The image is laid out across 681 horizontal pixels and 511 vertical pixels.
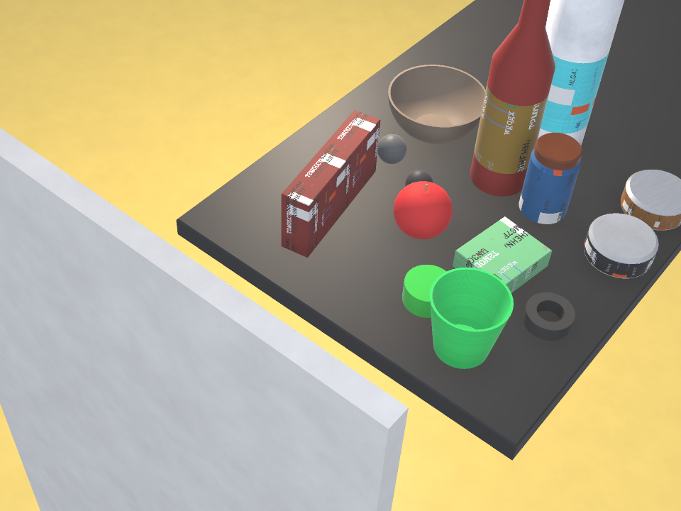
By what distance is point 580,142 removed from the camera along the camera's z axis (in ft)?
4.406

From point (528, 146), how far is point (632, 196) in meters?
0.149

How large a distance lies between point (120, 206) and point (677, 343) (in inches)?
49.85

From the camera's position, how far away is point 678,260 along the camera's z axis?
87.13 inches

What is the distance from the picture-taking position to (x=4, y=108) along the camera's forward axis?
2469mm

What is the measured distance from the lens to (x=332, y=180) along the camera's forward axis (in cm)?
116.2

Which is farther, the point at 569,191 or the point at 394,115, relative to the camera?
the point at 394,115

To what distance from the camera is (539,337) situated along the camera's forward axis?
1.121 metres

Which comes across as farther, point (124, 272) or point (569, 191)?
point (569, 191)

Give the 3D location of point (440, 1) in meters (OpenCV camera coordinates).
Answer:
(0.297, -0.753, 2.891)

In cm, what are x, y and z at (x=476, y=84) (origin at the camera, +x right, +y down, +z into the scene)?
(18.8, -23.6, 135.2)

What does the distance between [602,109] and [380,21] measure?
148.9cm

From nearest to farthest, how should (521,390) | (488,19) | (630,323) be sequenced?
(521,390)
(488,19)
(630,323)

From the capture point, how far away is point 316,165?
1.172m

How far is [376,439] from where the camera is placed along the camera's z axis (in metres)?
0.597

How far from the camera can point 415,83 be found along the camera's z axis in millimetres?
1378

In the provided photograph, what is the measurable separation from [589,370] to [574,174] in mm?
901
